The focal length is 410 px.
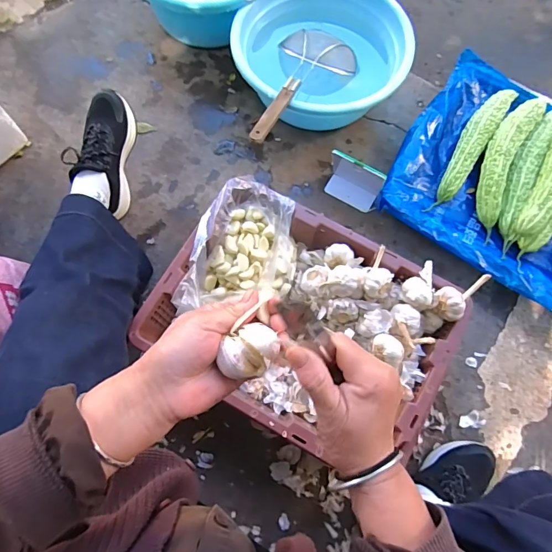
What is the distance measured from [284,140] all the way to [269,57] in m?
0.186

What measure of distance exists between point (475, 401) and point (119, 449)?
0.704 meters

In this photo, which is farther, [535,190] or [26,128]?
[26,128]

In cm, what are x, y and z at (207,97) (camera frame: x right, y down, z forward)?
(-16.2, -42.3, 96.7)

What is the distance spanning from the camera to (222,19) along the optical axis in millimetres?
874

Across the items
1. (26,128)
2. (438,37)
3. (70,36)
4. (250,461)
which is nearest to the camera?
(250,461)

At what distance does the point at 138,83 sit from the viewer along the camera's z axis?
0.978 m

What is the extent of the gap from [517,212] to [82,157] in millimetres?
842

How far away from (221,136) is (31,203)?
1.426 ft

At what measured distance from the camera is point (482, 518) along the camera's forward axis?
35.7 centimetres

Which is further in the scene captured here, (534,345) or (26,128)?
(26,128)

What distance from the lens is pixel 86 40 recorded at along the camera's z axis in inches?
40.12

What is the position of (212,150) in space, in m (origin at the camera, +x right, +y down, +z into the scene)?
(-0.143, -0.284, 0.923)

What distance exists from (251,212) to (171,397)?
481mm

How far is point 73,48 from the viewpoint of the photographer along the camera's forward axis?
1.002m

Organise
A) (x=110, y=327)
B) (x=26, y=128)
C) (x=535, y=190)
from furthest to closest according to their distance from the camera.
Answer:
(x=26, y=128) → (x=535, y=190) → (x=110, y=327)

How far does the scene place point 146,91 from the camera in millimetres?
971

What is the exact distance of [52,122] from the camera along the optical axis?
3.034ft

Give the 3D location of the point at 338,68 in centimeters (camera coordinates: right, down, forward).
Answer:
(13.6, -45.1, 88.7)

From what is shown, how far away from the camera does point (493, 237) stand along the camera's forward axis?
83.8cm

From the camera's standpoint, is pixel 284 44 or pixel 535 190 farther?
pixel 284 44

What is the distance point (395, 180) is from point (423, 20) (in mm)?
1522

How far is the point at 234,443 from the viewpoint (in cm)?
74.1
